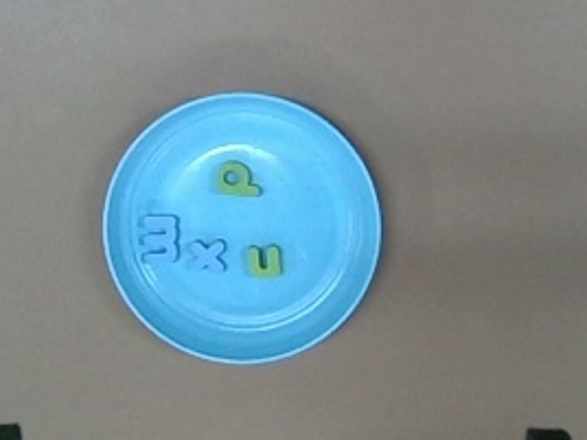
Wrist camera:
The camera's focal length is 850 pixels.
- the blue plate at (244, 224) depth from viewpoint: 0.631 m.
- the blue plate at (244, 224) real width: 0.199 m.
